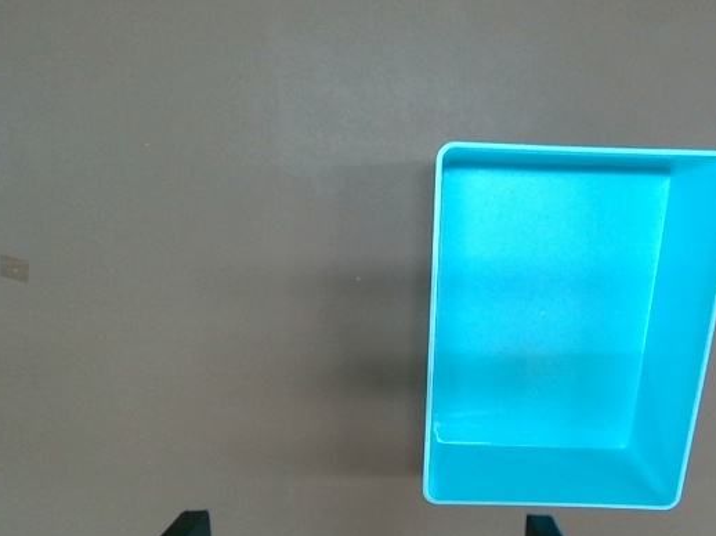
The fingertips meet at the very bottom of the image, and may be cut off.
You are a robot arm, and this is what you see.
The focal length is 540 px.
1. What's the horizontal offset of the turquoise bin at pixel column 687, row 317 from the tool tip in this view (inches)?
Right 10.5 inches.
2. Project the fingertip-to-turquoise bin vector onto the approach axis: how long is it (inches)?
12.7 inches.
